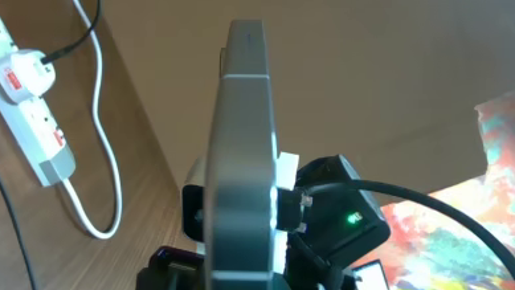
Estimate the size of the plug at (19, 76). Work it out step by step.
Actual size ~ 5.3 cm
Endpoints: (1, 86), (47, 63)
Size in pixels = sqrt((47 - 1)**2 + (86 - 63)**2) = 51 px
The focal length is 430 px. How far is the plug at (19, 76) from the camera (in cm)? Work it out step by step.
Distance from the camera = focal length * actual size / size in pixels = 430 * 5.3 / 51 = 44.7 cm
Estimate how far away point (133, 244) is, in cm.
65.8
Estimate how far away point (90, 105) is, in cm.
66.5
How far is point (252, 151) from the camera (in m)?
0.061
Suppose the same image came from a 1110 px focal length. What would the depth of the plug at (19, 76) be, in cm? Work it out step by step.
Distance from the camera = focal length * actual size / size in pixels = 1110 * 5.3 / 51 = 115.4 cm
